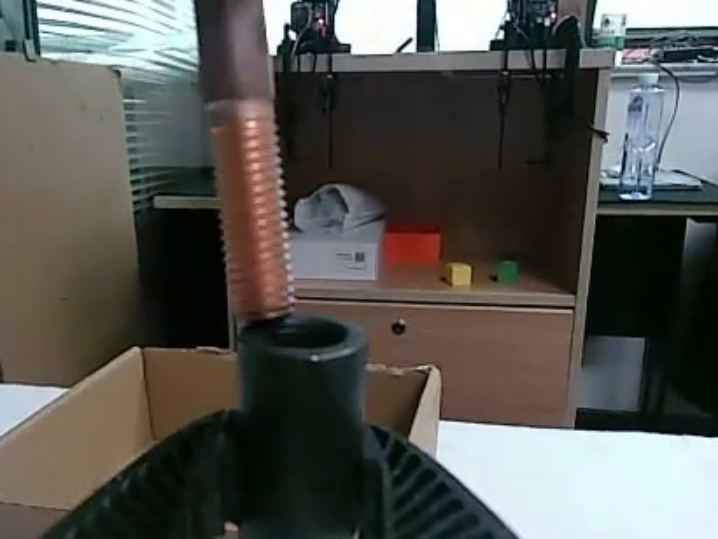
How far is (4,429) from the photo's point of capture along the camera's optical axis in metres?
0.45

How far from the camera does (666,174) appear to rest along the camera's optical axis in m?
2.55

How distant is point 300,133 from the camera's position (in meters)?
1.82

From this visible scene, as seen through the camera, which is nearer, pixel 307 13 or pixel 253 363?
pixel 253 363

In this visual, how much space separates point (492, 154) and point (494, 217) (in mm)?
147

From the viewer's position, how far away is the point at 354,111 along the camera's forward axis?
1.79m

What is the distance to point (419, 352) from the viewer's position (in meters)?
1.53

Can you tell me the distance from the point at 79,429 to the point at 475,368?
121.7 cm

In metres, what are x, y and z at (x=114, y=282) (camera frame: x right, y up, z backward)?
(-0.528, -0.028, -1.686)

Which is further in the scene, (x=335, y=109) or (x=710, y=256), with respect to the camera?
(x=710, y=256)

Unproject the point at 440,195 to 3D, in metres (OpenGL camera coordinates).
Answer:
(0.188, 0.171, -1.849)

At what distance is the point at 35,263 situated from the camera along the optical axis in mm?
1389

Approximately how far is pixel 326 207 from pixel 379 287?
266 millimetres

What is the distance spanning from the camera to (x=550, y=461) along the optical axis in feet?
1.40

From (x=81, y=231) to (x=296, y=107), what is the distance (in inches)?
22.27

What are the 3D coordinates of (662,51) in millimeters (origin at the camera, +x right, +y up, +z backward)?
(1031, 737, -2804)

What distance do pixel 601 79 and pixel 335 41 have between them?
1.484 feet

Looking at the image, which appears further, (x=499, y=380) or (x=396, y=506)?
(x=499, y=380)

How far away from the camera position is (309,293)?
5.079 feet

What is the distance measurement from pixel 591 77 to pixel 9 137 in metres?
0.98

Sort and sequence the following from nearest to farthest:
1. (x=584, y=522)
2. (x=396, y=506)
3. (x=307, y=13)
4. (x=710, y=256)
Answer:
1. (x=396, y=506)
2. (x=584, y=522)
3. (x=307, y=13)
4. (x=710, y=256)

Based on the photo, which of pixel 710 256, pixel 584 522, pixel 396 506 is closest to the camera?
pixel 396 506

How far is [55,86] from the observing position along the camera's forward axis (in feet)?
4.78
